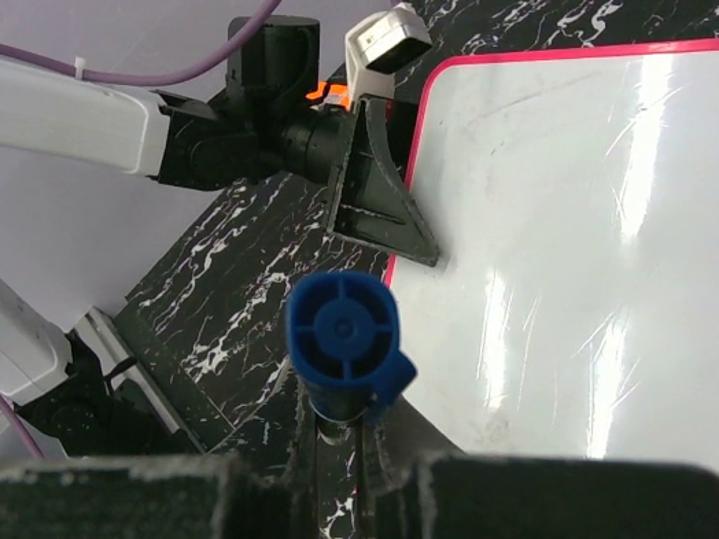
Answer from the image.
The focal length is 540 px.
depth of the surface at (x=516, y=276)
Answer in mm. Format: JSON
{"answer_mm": 349}

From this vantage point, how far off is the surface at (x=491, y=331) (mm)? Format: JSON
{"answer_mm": 359}

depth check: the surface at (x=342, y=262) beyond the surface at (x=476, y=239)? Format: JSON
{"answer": true}

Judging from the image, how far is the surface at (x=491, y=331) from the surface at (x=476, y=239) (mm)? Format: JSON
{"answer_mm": 64}

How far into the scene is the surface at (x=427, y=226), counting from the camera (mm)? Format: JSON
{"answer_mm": 376}

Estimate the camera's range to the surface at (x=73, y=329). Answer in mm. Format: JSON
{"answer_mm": 782}

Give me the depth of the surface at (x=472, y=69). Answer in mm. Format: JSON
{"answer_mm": 381}

